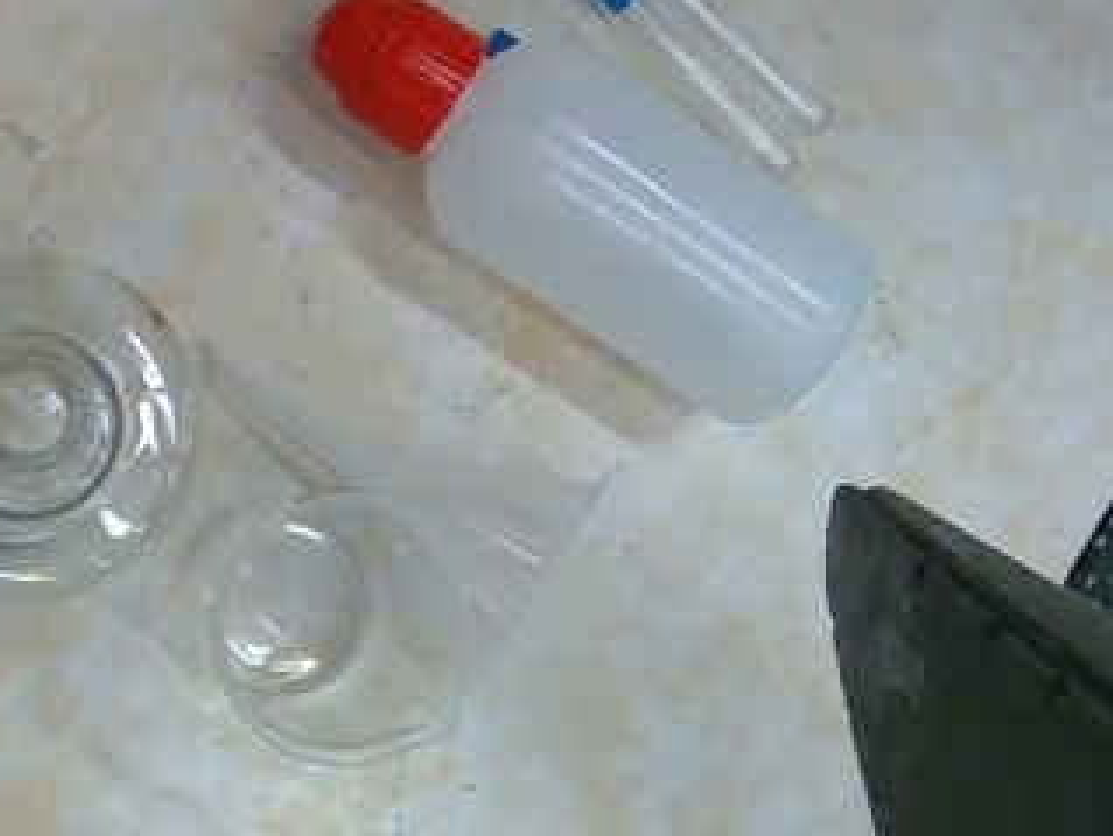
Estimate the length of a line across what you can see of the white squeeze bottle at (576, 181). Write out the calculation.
True size ≈ 14.8 cm
Edges: (344, 0), (822, 372)
Size in pixels = √((822 - 344)² + (372 - 0)²) = 606 px
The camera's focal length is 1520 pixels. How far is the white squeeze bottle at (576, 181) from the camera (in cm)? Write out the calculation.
Distance from the camera = focal length × true size / size in pixels = 1520 × 14.8 / 606 = 37.1 cm
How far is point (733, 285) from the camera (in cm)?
36.9
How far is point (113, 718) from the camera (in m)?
0.370
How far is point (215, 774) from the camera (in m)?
0.375
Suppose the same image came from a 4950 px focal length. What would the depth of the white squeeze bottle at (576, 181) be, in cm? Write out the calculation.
Distance from the camera = focal length × true size / size in pixels = 4950 × 14.8 / 606 = 120.9 cm
